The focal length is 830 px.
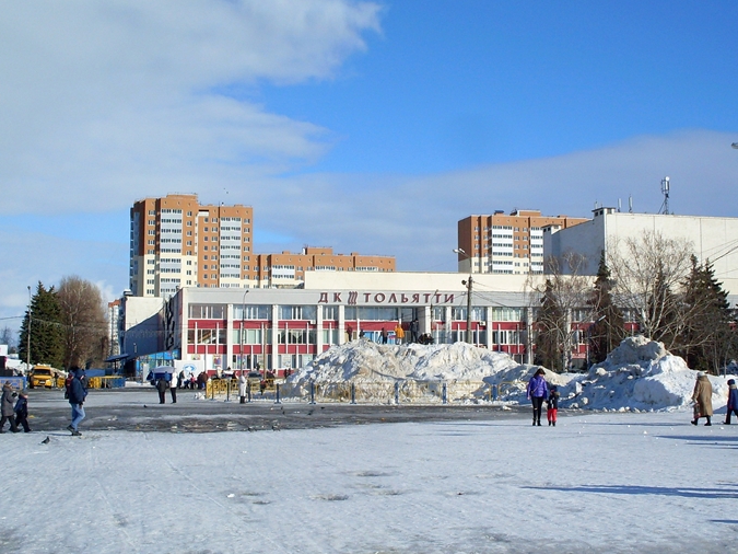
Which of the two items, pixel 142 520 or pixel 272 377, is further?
pixel 272 377

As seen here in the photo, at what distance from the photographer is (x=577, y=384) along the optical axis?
40714mm

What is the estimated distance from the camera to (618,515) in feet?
32.6

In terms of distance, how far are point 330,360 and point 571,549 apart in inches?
1793

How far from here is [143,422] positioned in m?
28.5

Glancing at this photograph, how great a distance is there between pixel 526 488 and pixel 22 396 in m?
17.1

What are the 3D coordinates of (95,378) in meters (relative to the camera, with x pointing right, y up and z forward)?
(-26.07, -9.67, 81.41)

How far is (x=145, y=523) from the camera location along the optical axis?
1002 cm

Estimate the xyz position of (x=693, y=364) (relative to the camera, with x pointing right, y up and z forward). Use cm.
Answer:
(2804, -753, 7050)

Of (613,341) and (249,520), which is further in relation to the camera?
(613,341)

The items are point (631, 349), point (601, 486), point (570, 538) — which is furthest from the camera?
point (631, 349)

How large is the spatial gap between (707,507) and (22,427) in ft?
70.6

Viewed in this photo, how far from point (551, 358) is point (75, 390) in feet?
188

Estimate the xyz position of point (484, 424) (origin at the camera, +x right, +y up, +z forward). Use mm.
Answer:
(3671, -4651, 26202)

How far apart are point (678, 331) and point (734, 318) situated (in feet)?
52.3

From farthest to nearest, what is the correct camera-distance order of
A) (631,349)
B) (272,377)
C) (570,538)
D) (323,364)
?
(272,377) → (323,364) → (631,349) → (570,538)

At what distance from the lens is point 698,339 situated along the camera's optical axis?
6481 cm

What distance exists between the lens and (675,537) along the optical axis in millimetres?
8713

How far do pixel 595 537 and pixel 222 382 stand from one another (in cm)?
5350

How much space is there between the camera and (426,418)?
97.6ft

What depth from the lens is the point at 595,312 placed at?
71.1 metres

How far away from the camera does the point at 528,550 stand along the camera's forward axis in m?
8.34
